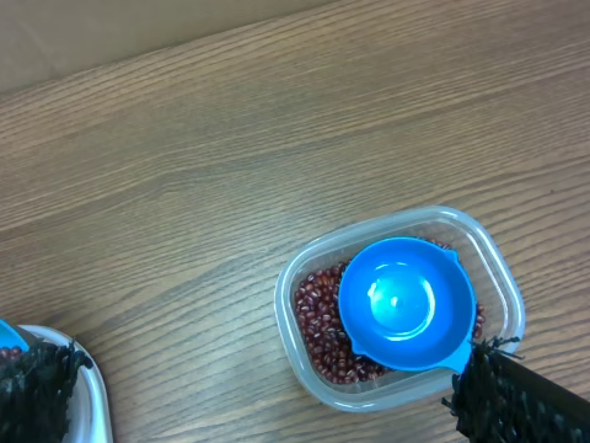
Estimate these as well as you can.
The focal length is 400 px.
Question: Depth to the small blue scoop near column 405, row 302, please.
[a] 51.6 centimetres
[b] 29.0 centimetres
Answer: b

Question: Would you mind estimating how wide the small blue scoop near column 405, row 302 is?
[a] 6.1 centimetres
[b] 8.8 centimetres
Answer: b

